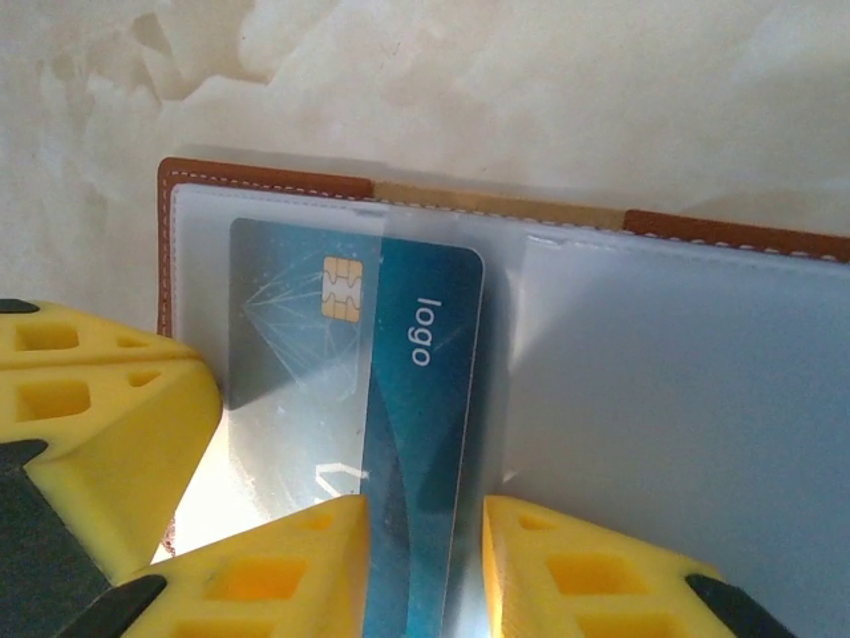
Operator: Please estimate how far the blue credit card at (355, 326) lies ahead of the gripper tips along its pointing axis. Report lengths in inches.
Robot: approx. 0.6in
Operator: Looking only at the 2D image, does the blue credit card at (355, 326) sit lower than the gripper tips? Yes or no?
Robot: no
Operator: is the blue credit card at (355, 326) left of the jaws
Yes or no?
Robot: yes
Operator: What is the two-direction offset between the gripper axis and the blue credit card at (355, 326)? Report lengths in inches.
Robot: left by 0.5in and up by 1.2in
